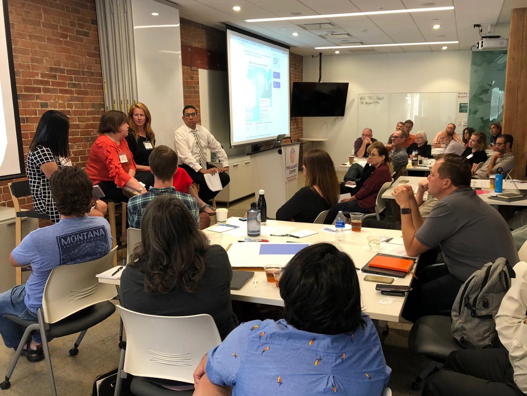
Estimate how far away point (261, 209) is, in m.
3.383
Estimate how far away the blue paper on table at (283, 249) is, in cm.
270.5
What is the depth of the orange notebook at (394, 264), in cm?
238.1
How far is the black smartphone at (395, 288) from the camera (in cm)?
212.5
